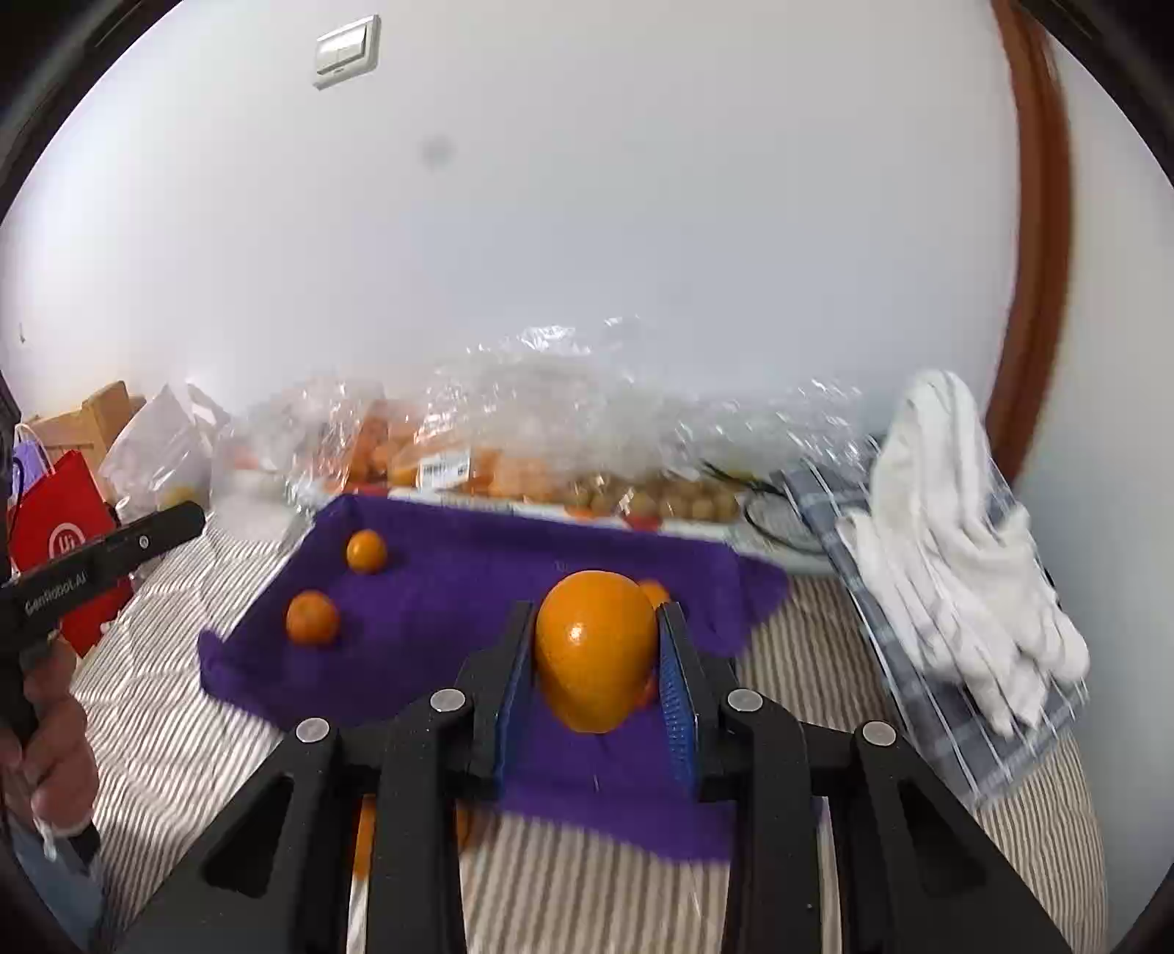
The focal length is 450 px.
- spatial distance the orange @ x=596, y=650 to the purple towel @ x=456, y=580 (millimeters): 261
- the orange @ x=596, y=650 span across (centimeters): 2.9
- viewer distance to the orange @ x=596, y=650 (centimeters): 9.7
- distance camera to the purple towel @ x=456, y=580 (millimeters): 333
